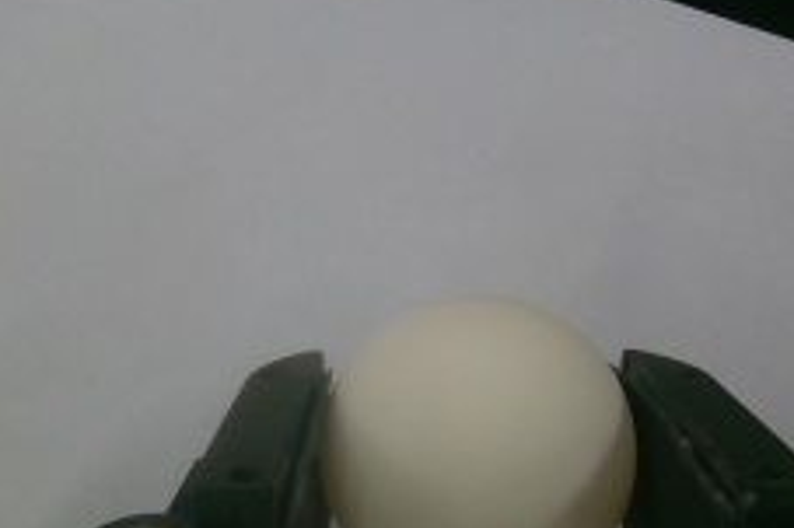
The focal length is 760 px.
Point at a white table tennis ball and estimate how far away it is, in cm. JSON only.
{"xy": [477, 442], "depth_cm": 6.8}
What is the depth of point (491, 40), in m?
0.224
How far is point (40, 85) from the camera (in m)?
0.184
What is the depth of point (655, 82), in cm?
22.4
